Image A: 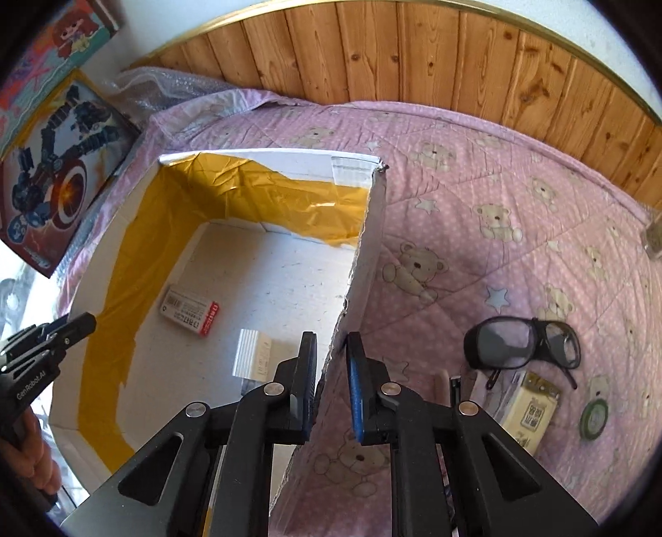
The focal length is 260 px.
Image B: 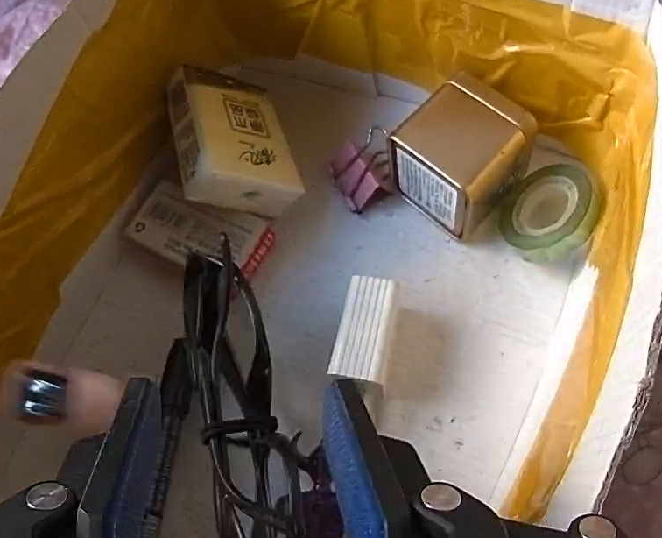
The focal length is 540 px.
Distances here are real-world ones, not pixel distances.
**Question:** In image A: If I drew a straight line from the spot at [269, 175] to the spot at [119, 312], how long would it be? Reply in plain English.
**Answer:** Straight-line distance, the spot at [269, 175] to the spot at [119, 312]: 21.2 cm.

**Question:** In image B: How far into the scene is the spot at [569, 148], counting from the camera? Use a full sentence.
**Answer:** Relative to the camera, the spot at [569, 148] sits at a depth of 24.7 cm.

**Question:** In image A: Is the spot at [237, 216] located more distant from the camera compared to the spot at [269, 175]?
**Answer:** Yes.

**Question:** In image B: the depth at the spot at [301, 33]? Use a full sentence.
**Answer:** Relative to the camera, the spot at [301, 33] sits at a depth of 26.0 cm.

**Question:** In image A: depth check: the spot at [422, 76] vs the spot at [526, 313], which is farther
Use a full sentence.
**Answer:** Between the spot at [422, 76] and the spot at [526, 313], the greater distance from the camera belongs to the spot at [422, 76].

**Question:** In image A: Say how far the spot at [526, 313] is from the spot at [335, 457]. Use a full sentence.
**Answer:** Measured point to point, the spot at [526, 313] and the spot at [335, 457] are 22.8 cm apart.

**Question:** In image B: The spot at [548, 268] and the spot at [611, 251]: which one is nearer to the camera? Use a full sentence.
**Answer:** Between the spot at [548, 268] and the spot at [611, 251], the one more in the foreground is the spot at [611, 251].

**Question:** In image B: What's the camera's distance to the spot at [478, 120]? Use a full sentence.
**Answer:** The camera is separated from the spot at [478, 120] by 22.1 cm.

